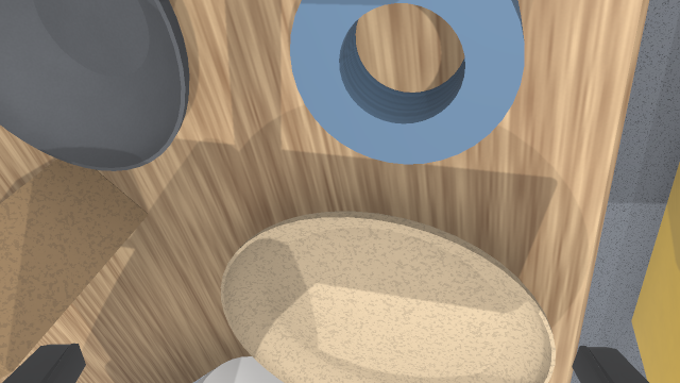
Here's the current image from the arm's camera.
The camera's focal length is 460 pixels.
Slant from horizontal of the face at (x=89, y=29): 0°
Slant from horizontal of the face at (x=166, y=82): 34°
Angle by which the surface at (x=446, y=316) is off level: 0°
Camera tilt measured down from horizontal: 49°
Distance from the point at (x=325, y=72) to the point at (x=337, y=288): 0.108 meters
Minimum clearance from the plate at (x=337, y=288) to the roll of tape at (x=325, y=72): 0.025 meters
